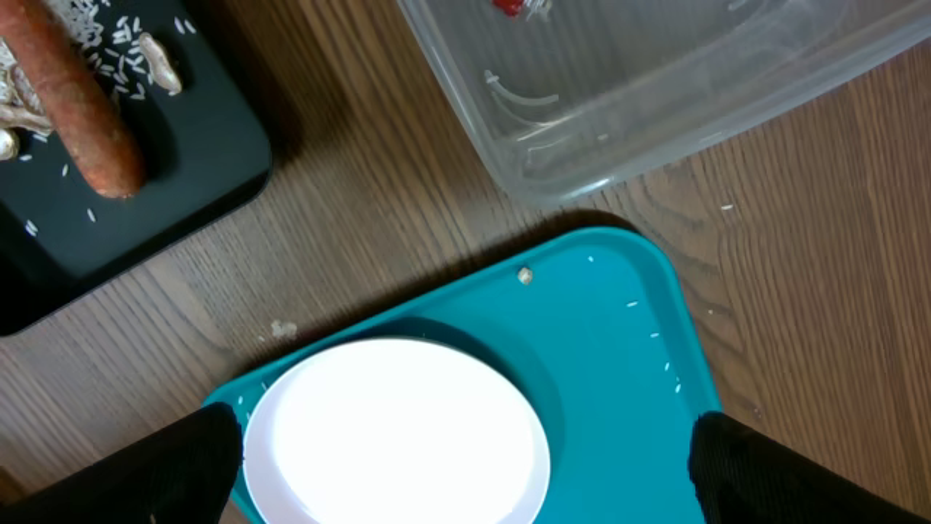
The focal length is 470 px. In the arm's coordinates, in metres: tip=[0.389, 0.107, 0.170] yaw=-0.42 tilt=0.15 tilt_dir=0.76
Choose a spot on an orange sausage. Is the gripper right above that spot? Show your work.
Orange sausage: pixel (92, 130)
Going straight down, the gripper lands at: (449, 224)
Offset right in the image ≈ -0.165 m
Offset up in the image ≈ 0.051 m
Image right, in the arm's axes = (cos(yaw), sin(yaw)) = (cos(-0.42), sin(-0.42)) = (0.913, -0.408)
Image up, in the arm's axes = (-sin(yaw), cos(yaw)) = (0.408, 0.913)
Move = offset right · image right + offset up · image up = -0.165 · (0.913, -0.408) + 0.051 · (0.408, 0.913) = (-0.130, 0.114) m
Target = tip + move = (0.389, 0.107) + (-0.130, 0.114) = (0.259, 0.221) m
Distance to move = √((-0.130)² + 0.114²) = 0.173 m
Lined up (within 0.02 m)? 0.173 ≥ 0.02, so no
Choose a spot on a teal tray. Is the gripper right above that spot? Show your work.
Teal tray: pixel (584, 334)
Going straight down, the gripper lands at: (449, 224)
Offset right in the image ≈ 0.080 m
Offset up in the image ≈ -0.066 m
Image right, in the arm's axes = (cos(yaw), sin(yaw)) = (cos(-0.42), sin(-0.42)) = (0.913, -0.408)
Image up, in the arm's axes = (-sin(yaw), cos(yaw)) = (0.408, 0.913)
Move = offset right · image right + offset up · image up = 0.080 · (0.913, -0.408) + (-0.066) · (0.408, 0.913) = (0.046, -0.093) m
Target = tip + move = (0.389, 0.107) + (0.046, -0.093) = (0.435, 0.014) m
Distance to move = √(0.046² + (-0.093)²) = 0.104 m
Lined up (within 0.02 m)? 0.104 ≥ 0.02, so no
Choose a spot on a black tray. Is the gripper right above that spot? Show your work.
Black tray: pixel (198, 131)
Going straight down, the gripper lands at: (449, 224)
Offset right in the image ≈ -0.129 m
Offset up in the image ≈ 0.050 m
Image right, in the arm's axes = (cos(yaw), sin(yaw)) = (cos(-0.42), sin(-0.42)) = (0.913, -0.408)
Image up, in the arm's axes = (-sin(yaw), cos(yaw)) = (0.408, 0.913)
Move = offset right · image right + offset up · image up = -0.129 · (0.913, -0.408) + 0.050 · (0.408, 0.913) = (-0.097, 0.098) m
Target = tip + move = (0.389, 0.107) + (-0.097, 0.098) = (0.292, 0.205) m
Distance to move = √((-0.097)² + 0.098²) = 0.138 m
Lined up (within 0.02 m)? 0.138 ≥ 0.02, so no
